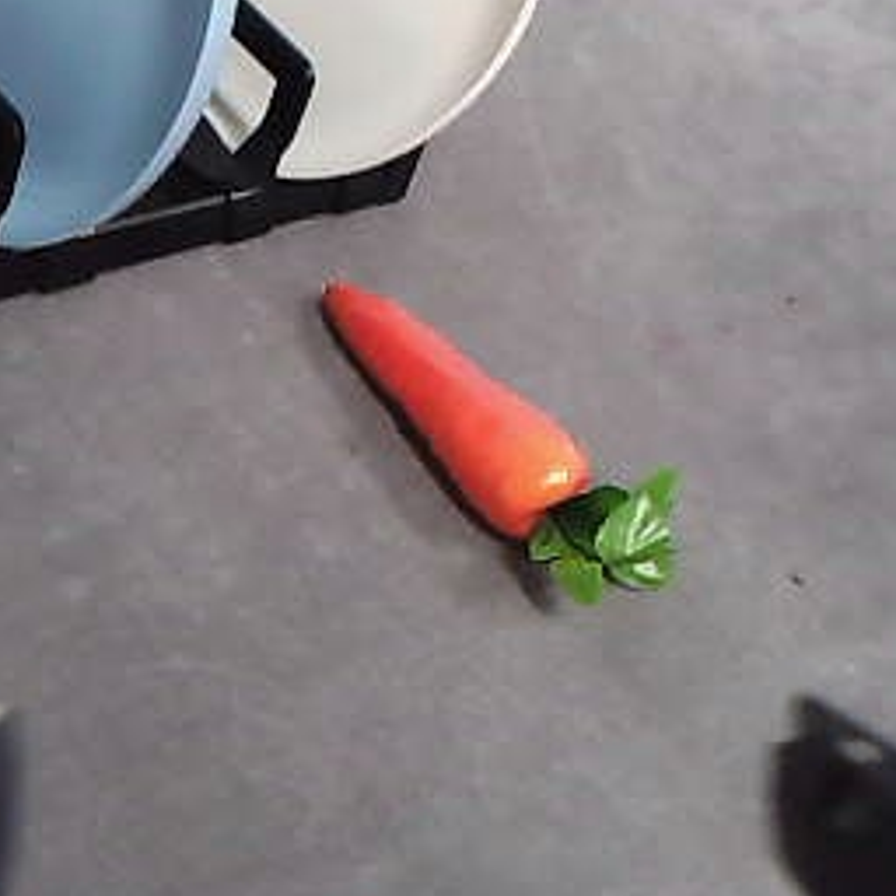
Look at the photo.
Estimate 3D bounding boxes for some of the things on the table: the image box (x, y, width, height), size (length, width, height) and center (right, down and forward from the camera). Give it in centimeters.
- orange toy carrot: [322, 284, 357, 318]; [17.0, 4.5, 4.4]; [1.0, -0.5, 58.3] cm

